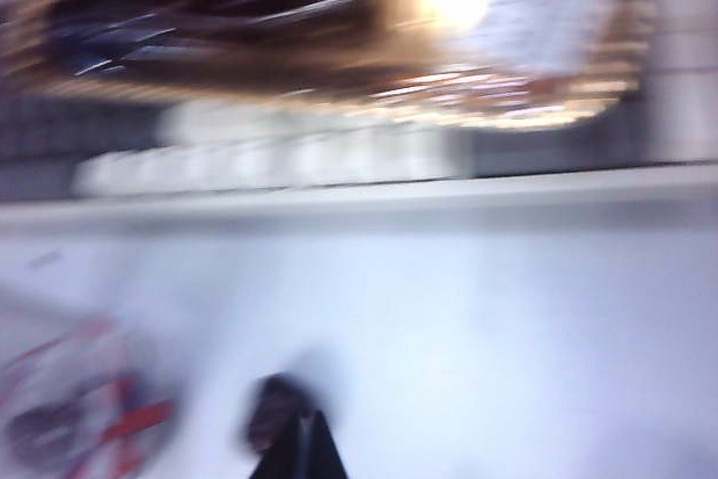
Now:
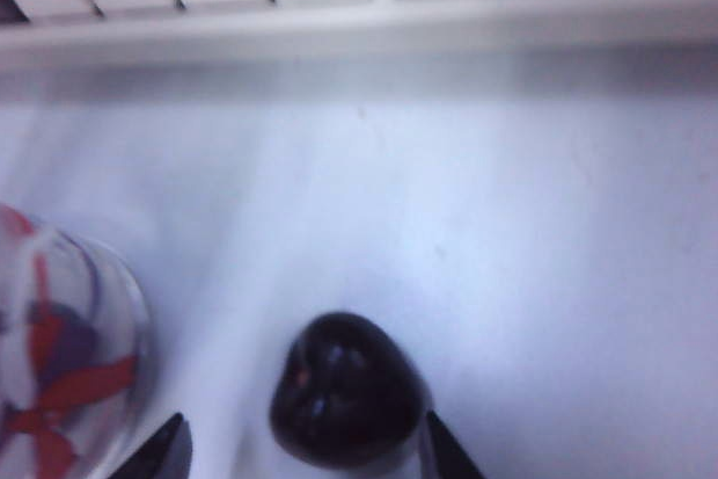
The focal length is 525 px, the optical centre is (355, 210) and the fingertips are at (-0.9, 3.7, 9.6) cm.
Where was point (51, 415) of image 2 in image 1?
[128, 431]
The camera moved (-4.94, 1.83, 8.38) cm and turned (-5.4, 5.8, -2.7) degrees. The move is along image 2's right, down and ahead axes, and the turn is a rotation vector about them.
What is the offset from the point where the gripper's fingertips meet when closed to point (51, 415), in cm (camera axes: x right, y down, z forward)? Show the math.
Match in image 1: (128, 431)
Lens distortion: too large to triangulate
Estimated depth ~ 10.1 cm
Right of the camera = (x - centre x) * depth / focal length = (51 - 355) * 10.1 / 525 = -5.8 cm
Down from the camera = (y - centre y) * depth / focal length = (415 - 210) * 10.1 / 525 = 3.9 cm
From the fingertips = (right, down, depth) - fingertips = (-5.8, 3.9, 10.1) - (-0.9, 3.7, 9.6) = (-4.9, 0.2, 0.5) cm
Would the fingertips close on that exact spot? maybe
